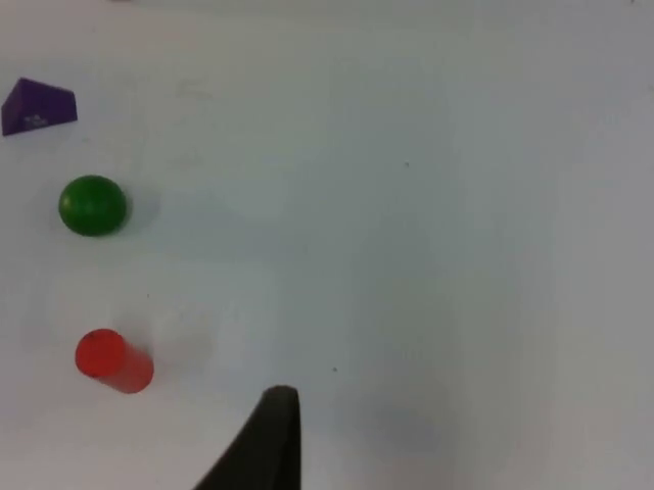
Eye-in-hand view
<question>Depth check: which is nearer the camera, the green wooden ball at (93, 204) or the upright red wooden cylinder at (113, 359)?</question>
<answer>The upright red wooden cylinder.</answer>
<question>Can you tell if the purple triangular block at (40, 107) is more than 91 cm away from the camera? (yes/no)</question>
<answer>No.</answer>
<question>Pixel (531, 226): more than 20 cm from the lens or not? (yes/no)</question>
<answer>Yes.</answer>
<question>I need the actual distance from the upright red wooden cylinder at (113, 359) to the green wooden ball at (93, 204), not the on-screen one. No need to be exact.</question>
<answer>12 cm.</answer>
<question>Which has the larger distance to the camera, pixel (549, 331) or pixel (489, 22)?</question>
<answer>Pixel (489, 22).</answer>
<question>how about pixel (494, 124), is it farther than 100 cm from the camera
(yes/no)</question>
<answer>No.</answer>
